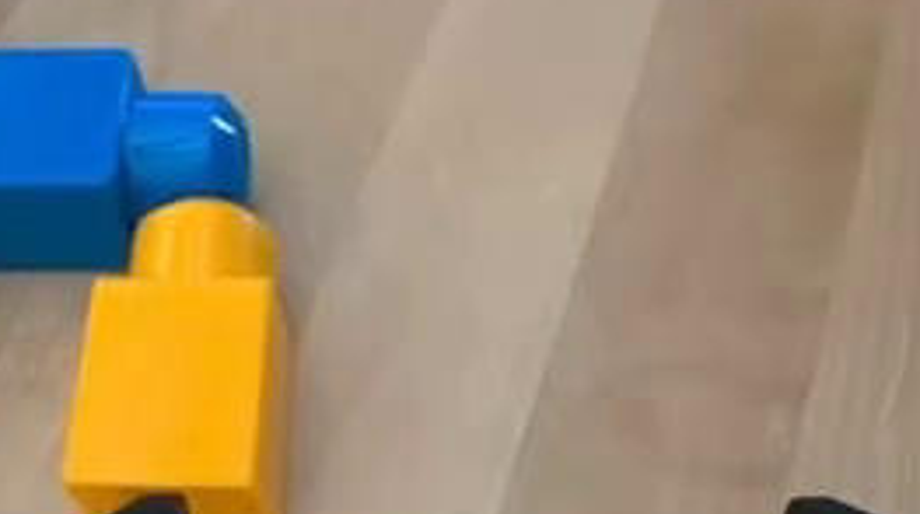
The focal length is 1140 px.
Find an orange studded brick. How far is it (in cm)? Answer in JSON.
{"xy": [183, 382], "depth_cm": 18.5}
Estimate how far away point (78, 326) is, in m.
0.224
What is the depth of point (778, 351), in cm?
21.4
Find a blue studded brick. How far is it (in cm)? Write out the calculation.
Pixel: (43, 155)
Edge pixels: (78, 47), (78, 270)
Apparent size = 270 - 47 = 223 px
Real size ≈ 4.3 cm
Distance from the camera = focal length * real size / apparent size = 1140 * 4.3 / 223 = 22.0 cm
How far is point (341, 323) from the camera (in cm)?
22.1
